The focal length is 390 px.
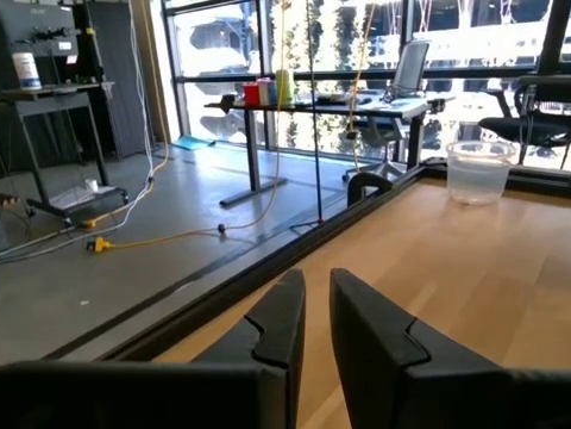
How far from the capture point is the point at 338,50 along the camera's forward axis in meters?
3.284

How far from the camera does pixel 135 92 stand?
3968 millimetres

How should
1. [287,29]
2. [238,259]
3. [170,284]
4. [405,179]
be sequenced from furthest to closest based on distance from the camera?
[287,29]
[238,259]
[170,284]
[405,179]

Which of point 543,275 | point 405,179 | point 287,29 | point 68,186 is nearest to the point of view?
point 543,275

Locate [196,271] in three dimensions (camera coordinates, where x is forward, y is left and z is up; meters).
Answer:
(2.068, 0.482, -0.306)

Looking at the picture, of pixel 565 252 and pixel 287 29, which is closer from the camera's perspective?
pixel 565 252

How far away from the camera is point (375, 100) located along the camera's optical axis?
2432 mm

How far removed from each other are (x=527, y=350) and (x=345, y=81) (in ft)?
10.662

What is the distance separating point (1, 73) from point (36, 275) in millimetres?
2271

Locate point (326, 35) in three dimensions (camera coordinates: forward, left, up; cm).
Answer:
(330.8, -34.7, 152.9)

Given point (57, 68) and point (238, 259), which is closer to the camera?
point (238, 259)

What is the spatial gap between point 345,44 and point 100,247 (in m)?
2.477

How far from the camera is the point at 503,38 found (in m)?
2.596

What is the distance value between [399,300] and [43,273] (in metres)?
2.285

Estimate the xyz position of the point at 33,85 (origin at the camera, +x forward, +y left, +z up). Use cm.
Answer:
(227.8, 153.6, 78.8)

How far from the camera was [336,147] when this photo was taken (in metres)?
3.641

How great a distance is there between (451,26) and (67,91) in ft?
8.899

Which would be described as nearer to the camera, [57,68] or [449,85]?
[57,68]

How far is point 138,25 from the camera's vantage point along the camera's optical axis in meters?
4.022

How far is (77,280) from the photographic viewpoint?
6.672ft

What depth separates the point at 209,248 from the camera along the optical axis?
2.319 metres

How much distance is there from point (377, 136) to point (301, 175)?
1.088m

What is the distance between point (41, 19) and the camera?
7.863 ft
